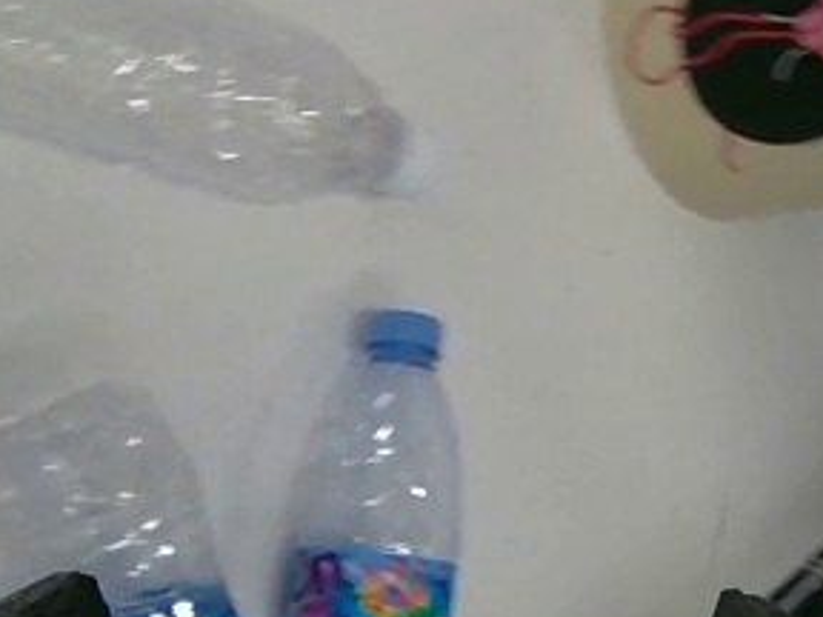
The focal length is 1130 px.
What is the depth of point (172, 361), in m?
0.421
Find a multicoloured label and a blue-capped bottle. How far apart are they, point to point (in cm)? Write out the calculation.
Multicoloured label: pixel (352, 595), depth: about 42.1 cm
Blue-capped bottle: pixel (372, 529), depth: about 42.9 cm
Gap across the image: about 2.5 cm
Depth gap = 42.9 - 42.1 = 0.8 cm
Total distance = sqrt(gap across the image^2 + depth gap^2) = sqrt(2.5^2 + 0.8^2) = 2.6 cm
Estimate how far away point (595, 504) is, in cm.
59.2
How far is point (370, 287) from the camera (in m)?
0.483
